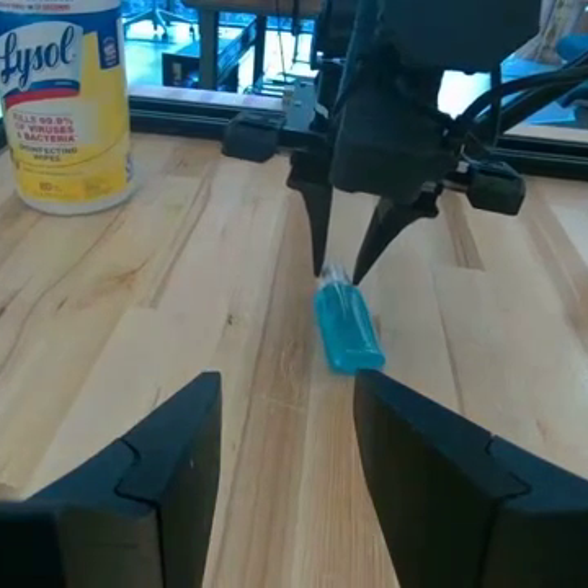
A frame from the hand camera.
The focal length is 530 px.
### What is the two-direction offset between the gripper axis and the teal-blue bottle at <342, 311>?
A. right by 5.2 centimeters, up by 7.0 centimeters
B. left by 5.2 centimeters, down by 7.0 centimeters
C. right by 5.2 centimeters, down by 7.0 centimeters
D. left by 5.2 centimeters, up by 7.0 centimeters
C

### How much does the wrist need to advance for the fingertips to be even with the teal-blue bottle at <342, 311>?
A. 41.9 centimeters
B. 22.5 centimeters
B

